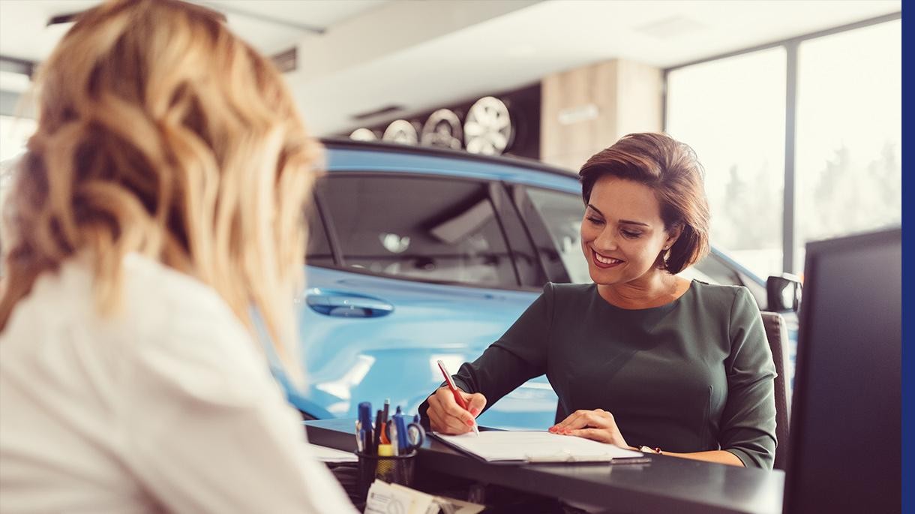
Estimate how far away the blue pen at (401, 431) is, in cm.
113.6
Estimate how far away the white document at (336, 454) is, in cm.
125.7
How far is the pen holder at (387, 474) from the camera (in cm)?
112.4
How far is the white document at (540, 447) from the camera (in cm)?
117.1
